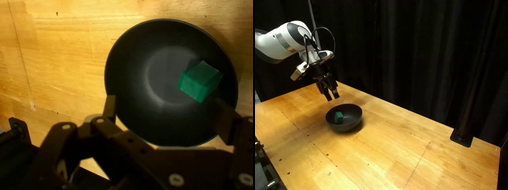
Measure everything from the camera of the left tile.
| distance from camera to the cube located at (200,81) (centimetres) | 22.1 |
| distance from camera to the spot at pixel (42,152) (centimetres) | 8.9 |
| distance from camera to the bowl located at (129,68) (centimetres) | 30.1 |
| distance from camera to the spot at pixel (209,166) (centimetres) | 8.3 |
